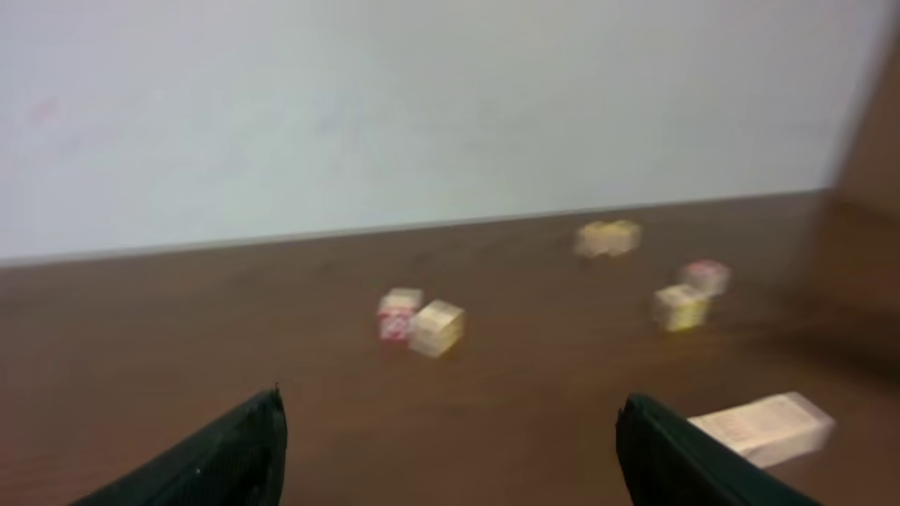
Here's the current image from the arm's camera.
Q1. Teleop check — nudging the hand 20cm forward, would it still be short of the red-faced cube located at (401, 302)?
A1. Yes.

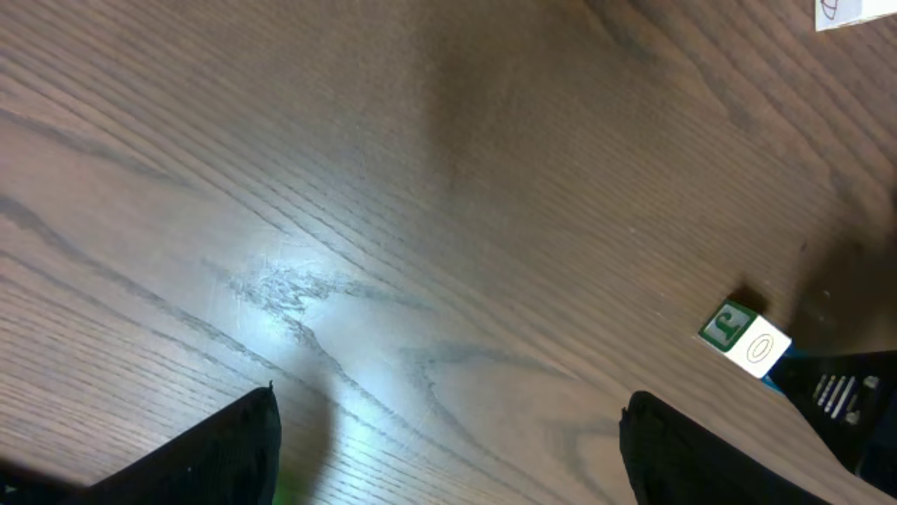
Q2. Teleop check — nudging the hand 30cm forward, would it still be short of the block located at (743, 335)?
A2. No.

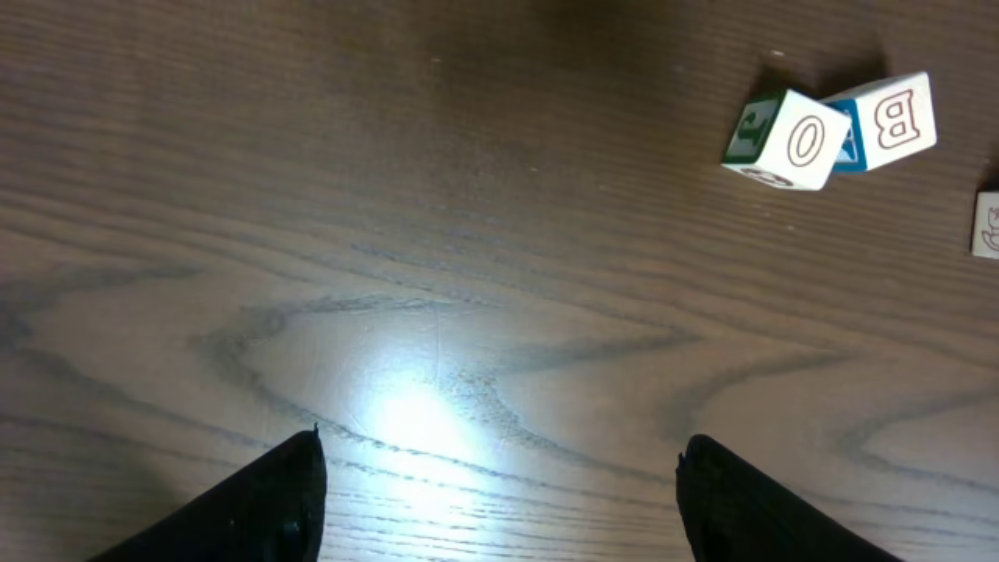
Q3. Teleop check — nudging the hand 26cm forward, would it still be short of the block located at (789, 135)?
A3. No.

